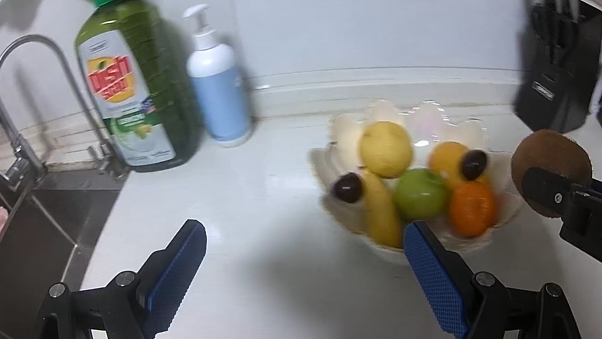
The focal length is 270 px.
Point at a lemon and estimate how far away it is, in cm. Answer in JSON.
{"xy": [386, 142], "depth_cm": 24.8}
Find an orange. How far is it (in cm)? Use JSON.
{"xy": [472, 209], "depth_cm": 18.6}
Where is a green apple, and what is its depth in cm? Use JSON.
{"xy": [422, 191], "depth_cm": 21.0}
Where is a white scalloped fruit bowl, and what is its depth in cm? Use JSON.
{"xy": [427, 125], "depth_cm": 28.8}
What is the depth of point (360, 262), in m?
0.22
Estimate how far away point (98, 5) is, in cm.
20.9
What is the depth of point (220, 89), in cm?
29.9
